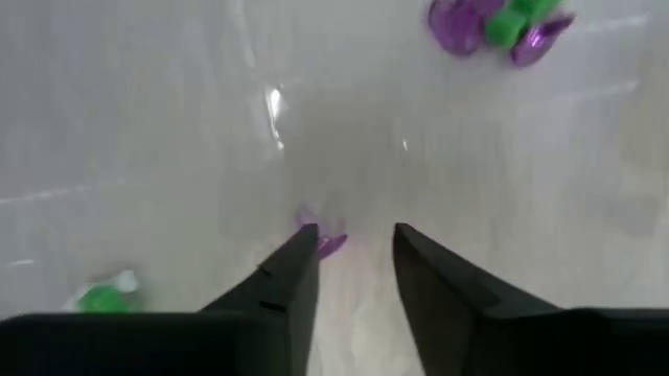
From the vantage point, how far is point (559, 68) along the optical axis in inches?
5.00

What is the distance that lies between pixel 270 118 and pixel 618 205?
14.3 centimetres

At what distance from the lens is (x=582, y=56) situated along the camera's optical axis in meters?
0.126

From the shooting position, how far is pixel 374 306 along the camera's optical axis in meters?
0.144

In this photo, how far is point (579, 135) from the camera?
0.131 m

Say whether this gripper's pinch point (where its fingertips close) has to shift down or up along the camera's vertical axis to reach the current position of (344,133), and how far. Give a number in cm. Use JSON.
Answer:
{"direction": "up", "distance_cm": 3.9}

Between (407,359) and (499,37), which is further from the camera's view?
(407,359)

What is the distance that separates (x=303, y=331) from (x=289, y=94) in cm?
8.7

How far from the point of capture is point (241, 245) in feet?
0.460

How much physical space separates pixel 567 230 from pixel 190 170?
15.4 cm

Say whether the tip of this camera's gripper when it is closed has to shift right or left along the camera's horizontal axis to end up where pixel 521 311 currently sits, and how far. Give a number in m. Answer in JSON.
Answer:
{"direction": "right", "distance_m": 0.022}

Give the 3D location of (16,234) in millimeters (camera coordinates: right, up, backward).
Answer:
(-132, -21, -141)

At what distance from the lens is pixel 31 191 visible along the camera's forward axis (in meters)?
0.138

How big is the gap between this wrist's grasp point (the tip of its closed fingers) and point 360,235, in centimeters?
3.0

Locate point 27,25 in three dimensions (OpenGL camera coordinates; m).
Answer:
(-0.115, 0.060, -0.127)

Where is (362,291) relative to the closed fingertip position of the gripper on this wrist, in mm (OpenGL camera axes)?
(2, -26, -34)

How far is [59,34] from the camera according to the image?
0.127 metres

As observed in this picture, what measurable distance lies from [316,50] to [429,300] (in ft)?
0.313

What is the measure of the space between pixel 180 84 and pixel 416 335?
0.392 feet

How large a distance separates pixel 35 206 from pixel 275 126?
0.106 meters

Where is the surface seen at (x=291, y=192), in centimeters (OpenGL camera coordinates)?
(-1.6, -0.3, -13.6)

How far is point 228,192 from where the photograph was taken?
137mm

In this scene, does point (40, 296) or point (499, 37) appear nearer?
point (499, 37)

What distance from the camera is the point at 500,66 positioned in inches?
5.01
